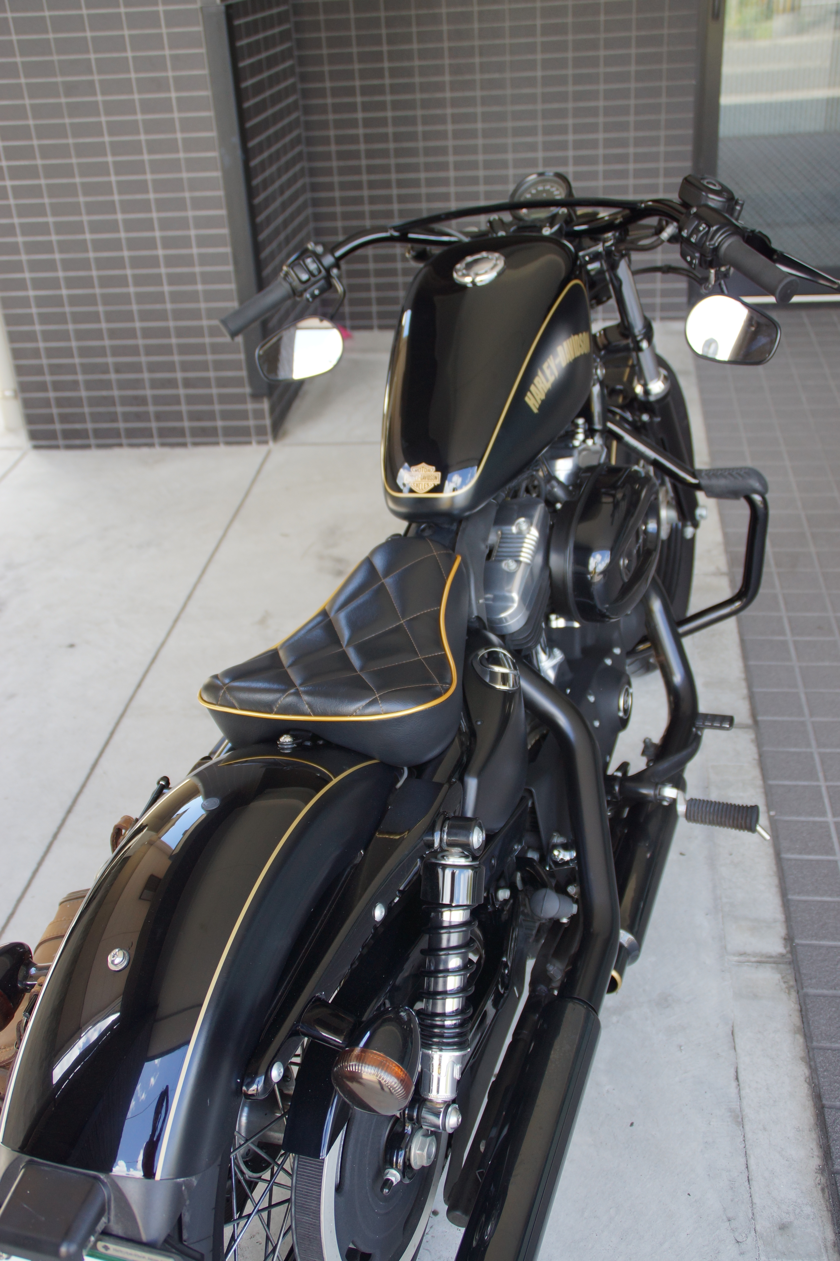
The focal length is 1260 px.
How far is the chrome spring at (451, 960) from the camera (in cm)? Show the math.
Opposite edges: (455, 817), (446, 1102)
Actual span ≈ 28.4 cm
Span in the image = √((455 - 446)² + (1102 - 817)²) = 285 px
Distance = focal length · actual span / span in the image = 1260 · 28.4 / 285 = 125.6 cm
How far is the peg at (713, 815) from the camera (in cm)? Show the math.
Opposite edges: (657, 798), (760, 822)
Actual span ≈ 14.2 cm
Span in the image = √((760 - 657)² + (822 - 798)²) = 106 px
Distance = focal length · actual span / span in the image = 1260 · 14.2 / 106 = 168.8 cm
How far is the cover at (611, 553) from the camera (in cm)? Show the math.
Opposite edges: (604, 465), (604, 622)
Actual span ≈ 20.8 cm
Span in the image = 622 - 465 = 157 px
Distance = focal length · actual span / span in the image = 1260 · 20.8 / 157 = 166.9 cm
